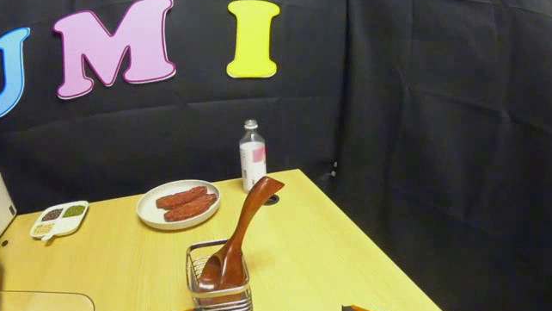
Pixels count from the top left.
Which has the larger distance to the camera, the surface at x=394, y=53 or the brown wooden spoon @ x=236, y=238?
Answer:
I'd go with the surface at x=394, y=53.
distance camera the bottle @ x=252, y=153
Answer:
About 63.5 cm.
How far into the scene is the small divided dish @ x=59, y=218, counting from the camera?
Answer:
Approximately 52.5 cm.
Looking at this photo, would you say the surface at x=352, y=89 is nearer to the camera than the surface at x=242, y=298? (yes/no)
Answer:
no
Depth estimate for the surface at x=148, y=59, please.
Answer:
Roughly 68.9 cm.
